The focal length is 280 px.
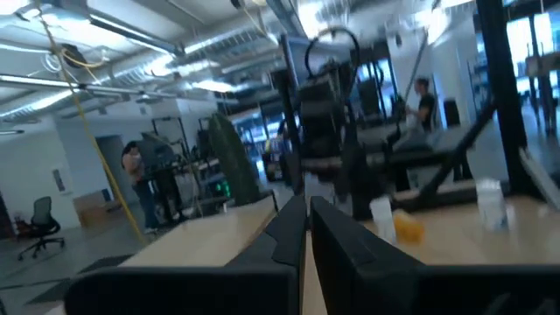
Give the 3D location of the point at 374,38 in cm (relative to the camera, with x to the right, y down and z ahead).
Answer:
(135.7, -180.7, 417.1)

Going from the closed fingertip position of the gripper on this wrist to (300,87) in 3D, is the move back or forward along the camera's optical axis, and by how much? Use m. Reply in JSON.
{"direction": "forward", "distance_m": 0.350}

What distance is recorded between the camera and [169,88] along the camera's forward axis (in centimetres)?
490.0

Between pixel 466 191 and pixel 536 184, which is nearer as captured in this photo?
pixel 536 184

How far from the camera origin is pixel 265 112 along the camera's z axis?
4.565m

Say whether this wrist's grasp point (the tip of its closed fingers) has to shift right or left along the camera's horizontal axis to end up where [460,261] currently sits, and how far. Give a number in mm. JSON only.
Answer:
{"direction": "right", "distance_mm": 281}

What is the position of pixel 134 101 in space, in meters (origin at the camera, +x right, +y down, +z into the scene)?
(-2.548, -1.017, 4.850)

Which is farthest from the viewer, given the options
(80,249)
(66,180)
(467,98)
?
(66,180)

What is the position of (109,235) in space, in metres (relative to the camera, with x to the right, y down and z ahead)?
(-2.463, 1.080, 4.012)

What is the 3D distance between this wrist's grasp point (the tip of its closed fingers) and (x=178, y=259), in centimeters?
31.6

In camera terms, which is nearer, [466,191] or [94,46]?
[466,191]

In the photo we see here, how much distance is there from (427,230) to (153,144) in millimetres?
4052

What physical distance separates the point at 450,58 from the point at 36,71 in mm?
5847

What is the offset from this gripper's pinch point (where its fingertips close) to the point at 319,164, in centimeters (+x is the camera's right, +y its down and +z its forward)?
(4.5, -1.2, 30.8)

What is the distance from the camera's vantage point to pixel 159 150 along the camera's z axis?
158.99 inches

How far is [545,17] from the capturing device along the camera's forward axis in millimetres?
2869

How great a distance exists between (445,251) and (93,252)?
4.023m

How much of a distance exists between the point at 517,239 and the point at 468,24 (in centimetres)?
433.7

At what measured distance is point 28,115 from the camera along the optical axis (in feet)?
15.469

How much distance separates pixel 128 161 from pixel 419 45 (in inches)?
173.09

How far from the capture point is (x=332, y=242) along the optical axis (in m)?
0.074

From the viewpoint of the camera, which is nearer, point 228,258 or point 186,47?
point 228,258

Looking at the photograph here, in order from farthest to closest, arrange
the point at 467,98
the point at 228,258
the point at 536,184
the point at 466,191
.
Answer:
the point at 467,98 → the point at 466,191 → the point at 536,184 → the point at 228,258

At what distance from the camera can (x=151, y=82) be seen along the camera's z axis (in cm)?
484.9

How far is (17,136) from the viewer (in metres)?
4.653

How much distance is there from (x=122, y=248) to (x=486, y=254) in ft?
12.178

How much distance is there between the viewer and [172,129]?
487.6 centimetres
